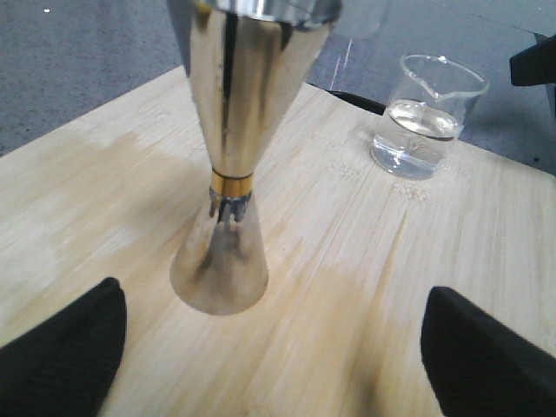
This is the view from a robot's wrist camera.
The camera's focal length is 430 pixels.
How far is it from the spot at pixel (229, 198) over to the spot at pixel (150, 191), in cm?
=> 8 cm
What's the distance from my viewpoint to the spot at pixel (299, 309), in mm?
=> 178 mm
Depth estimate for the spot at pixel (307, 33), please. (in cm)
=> 10 cm
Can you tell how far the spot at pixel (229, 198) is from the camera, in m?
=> 0.15 m
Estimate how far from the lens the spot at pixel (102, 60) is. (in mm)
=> 347 mm
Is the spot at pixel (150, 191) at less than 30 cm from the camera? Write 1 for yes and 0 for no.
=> 1
